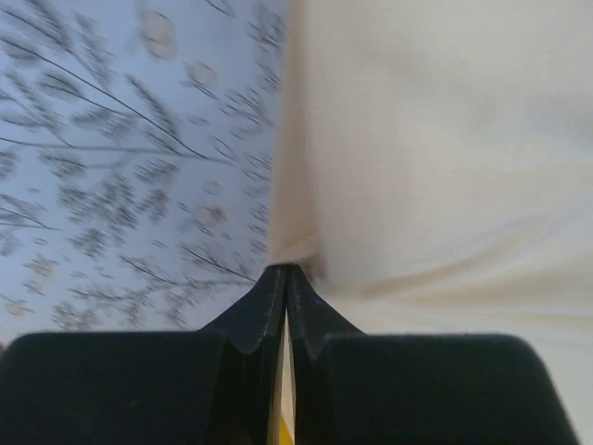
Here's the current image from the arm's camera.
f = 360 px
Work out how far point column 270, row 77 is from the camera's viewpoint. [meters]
0.119
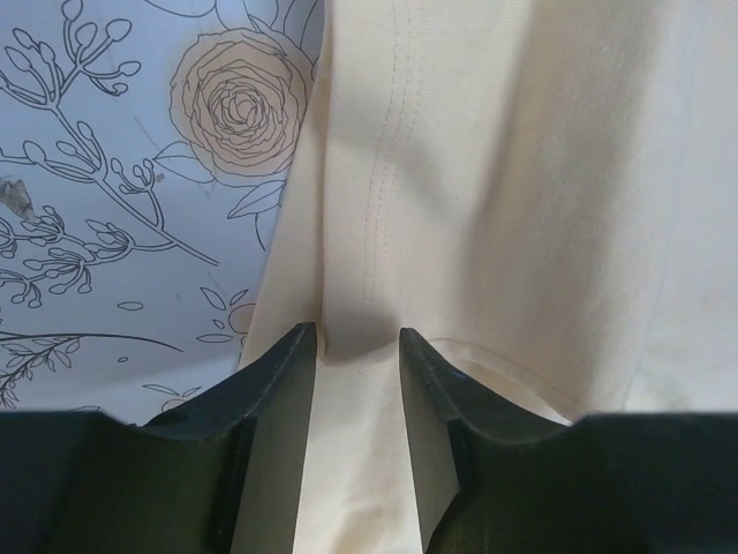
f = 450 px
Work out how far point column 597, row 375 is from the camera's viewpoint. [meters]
0.123
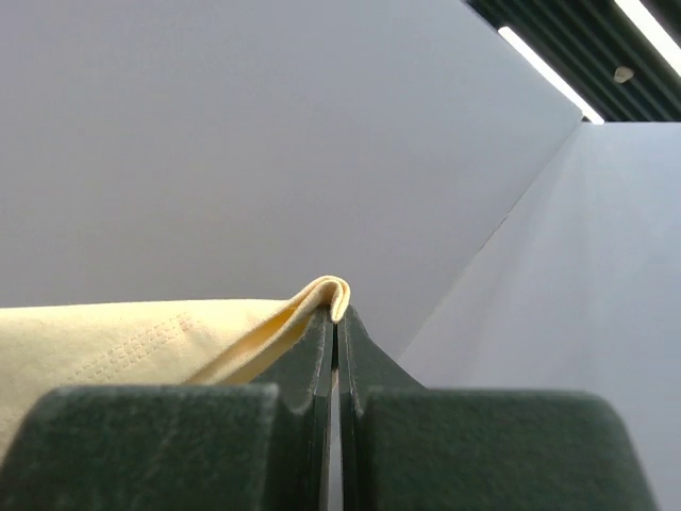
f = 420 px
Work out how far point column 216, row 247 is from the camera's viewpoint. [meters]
0.573
